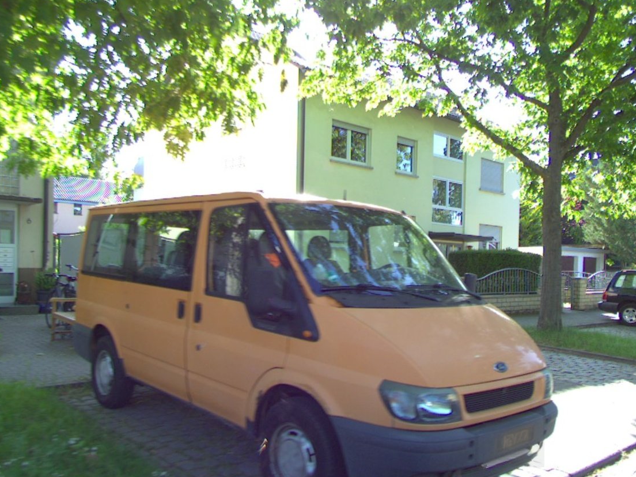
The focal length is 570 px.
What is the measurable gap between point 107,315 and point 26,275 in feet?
26.7

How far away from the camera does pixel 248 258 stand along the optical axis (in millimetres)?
3924

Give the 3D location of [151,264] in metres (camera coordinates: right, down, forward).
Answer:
(-1.45, 0.22, 4.85)

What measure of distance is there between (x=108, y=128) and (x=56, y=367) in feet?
9.65

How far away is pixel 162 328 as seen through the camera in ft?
15.2

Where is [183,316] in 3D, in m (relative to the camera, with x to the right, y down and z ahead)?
(-1.07, 0.60, 4.45)

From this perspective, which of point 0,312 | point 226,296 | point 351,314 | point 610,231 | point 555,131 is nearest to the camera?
point 351,314

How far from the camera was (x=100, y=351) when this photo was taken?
18.4ft

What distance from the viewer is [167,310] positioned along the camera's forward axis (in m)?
4.62

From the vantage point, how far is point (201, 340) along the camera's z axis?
13.8ft

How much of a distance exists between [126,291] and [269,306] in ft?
7.44

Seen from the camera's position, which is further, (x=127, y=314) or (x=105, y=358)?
(x=105, y=358)

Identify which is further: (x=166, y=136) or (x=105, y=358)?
(x=166, y=136)

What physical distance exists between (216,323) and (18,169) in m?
4.69

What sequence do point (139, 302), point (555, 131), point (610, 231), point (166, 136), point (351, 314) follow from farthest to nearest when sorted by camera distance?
point (610, 231), point (555, 131), point (166, 136), point (139, 302), point (351, 314)

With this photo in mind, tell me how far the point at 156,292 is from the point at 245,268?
126 centimetres

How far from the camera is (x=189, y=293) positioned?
4377 millimetres

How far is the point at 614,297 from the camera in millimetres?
17565

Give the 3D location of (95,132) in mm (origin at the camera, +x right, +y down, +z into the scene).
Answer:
(-2331, -1066, 5873)

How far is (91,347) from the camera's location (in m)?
5.86

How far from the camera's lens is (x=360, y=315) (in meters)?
3.32

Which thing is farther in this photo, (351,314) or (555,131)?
(555,131)

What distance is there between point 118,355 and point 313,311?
9.16ft
